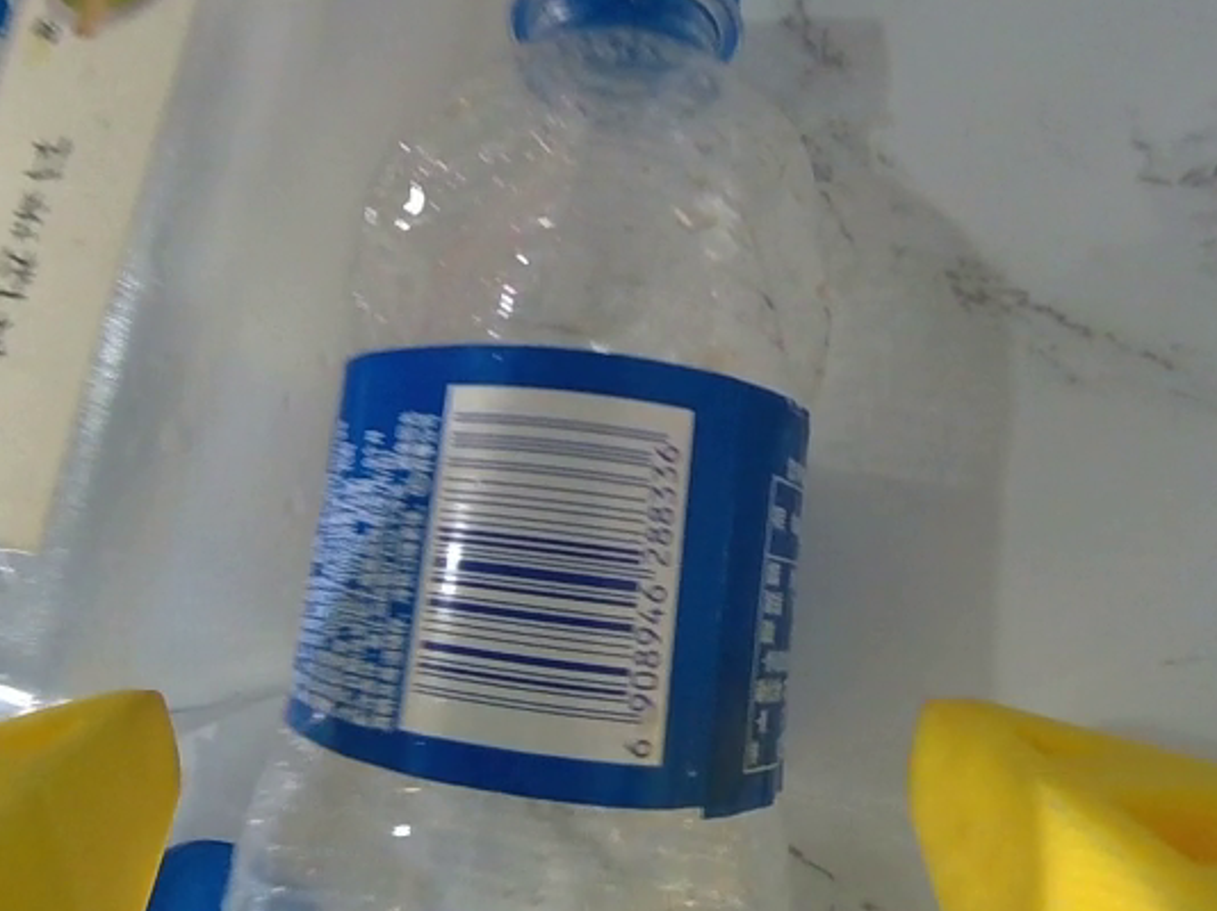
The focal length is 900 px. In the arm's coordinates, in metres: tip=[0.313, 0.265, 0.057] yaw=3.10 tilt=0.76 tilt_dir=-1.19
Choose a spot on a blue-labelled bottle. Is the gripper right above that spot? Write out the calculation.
Blue-labelled bottle: at (534, 718)
Spot straight below the gripper: (543, 742)
Gap right in the image: about 0.005 m
Gap up in the image: about 0.003 m
Image right, in the arm's axes = (cos(yaw), sin(yaw)) = (cos(3.10), sin(3.10)) = (-0.999, 0.042)
Image up, in the arm's axes = (-sin(yaw), cos(yaw)) = (-0.042, -0.999)
Move = gap right * image right + gap up * image up = 0.005 * (-0.999, 0.042) + 0.003 * (-0.042, -0.999) = (-0.005, -0.003) m
New position = tip + move = (0.313, 0.265) + (-0.005, -0.003) = (0.308, 0.262) m
Distance to move = sqrt((-0.005)^2 + (-0.003)^2) = 0.006 m
Lined up (within 0.02 m)? 0.006 < 0.02, so yes
